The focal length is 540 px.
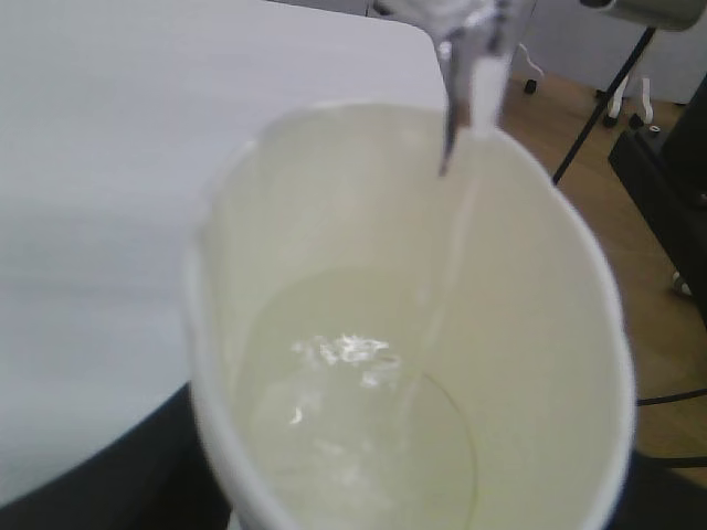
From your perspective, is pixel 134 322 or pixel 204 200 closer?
pixel 134 322

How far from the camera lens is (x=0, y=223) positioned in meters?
0.245

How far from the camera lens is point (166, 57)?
37.8cm

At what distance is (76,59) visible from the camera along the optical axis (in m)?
0.357

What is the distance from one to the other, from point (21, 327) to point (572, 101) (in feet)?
6.737

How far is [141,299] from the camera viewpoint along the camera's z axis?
0.747 feet

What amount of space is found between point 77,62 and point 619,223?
59.97 inches

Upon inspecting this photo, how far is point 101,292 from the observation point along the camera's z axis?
22.8 cm

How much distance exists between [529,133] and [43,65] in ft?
5.305

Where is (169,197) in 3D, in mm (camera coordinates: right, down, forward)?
(-93, -25, 276)

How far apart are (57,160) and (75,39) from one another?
0.139 m

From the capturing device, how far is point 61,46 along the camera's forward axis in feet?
1.195

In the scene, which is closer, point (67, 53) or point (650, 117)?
point (67, 53)

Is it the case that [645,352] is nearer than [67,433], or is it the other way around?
[67,433]

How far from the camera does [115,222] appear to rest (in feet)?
0.845

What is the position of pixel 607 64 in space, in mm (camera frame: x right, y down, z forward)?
(896, -645, 1938)

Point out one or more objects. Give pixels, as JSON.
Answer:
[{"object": "cup", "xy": [322, 253]}]

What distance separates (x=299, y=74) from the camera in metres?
0.394
